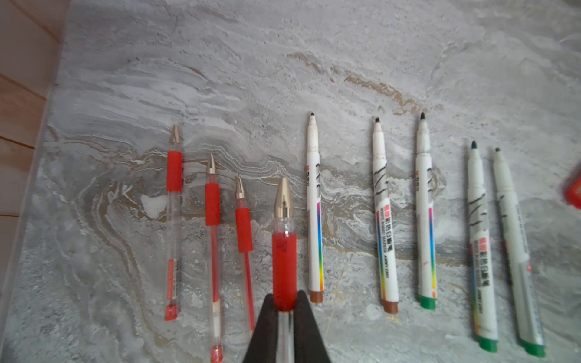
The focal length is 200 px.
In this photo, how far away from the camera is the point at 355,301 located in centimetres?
14.5

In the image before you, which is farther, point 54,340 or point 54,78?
point 54,78

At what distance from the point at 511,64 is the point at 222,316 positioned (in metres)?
0.303

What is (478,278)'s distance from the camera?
139 mm

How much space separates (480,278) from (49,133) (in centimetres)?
35.2

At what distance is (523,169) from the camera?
158mm

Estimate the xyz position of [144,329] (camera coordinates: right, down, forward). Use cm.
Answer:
(-10.0, 9.5, 14.5)

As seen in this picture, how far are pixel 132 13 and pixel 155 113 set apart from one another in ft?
0.340

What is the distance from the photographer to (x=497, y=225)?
0.498 feet

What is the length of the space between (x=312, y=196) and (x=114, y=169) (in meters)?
0.162

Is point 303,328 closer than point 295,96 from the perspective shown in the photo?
Yes

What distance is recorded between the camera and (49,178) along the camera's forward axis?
0.167 meters

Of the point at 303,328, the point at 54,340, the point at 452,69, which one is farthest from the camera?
the point at 452,69

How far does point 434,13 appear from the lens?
185 millimetres

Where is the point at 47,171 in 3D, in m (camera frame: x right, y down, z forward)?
(-0.196, -0.013, 0.168)

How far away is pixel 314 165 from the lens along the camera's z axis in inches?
6.02

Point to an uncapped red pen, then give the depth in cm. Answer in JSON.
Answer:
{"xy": [284, 267], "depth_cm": 8.1}

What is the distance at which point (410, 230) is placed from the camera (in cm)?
15.2
